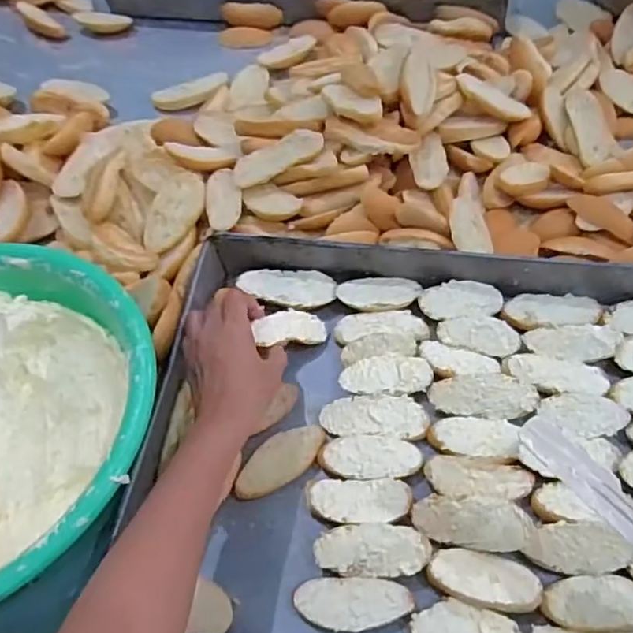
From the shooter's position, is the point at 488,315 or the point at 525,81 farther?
the point at 525,81

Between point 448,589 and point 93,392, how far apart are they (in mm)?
346

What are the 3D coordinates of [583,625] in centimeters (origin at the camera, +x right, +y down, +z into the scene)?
(20.5, 23.9, 39.5)

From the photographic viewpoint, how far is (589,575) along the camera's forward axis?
41.7 cm

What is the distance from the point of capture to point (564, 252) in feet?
1.88

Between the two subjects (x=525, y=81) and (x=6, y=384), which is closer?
(x=6, y=384)

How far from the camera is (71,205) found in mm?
683

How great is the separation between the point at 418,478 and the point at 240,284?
0.864ft

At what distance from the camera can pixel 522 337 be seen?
21.23 inches

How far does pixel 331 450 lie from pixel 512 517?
164 mm

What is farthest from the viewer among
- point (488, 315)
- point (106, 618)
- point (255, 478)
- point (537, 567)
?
point (488, 315)

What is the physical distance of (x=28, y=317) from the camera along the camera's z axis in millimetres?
529

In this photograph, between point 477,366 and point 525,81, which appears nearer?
point 477,366

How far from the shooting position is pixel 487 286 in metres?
0.57

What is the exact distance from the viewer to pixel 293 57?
0.82 metres

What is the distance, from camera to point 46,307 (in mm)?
537

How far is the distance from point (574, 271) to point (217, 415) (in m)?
0.36

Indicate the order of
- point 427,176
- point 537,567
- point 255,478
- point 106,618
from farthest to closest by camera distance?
point 427,176
point 255,478
point 537,567
point 106,618

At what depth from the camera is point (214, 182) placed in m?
0.65

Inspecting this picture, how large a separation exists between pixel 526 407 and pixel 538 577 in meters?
0.15

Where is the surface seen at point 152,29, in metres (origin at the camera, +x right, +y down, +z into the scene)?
(-0.228, -0.411, 0.910)

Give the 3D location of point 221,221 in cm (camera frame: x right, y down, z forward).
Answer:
(-9.4, -9.5, 62.2)

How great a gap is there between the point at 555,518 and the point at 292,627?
230mm
